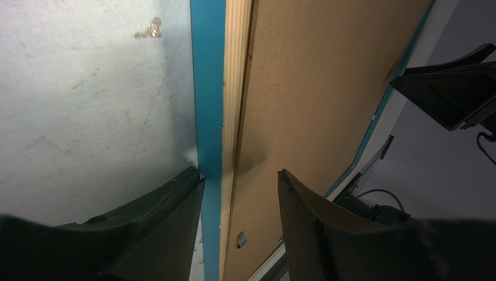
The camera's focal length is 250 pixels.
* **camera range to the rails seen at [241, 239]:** 0.214 m
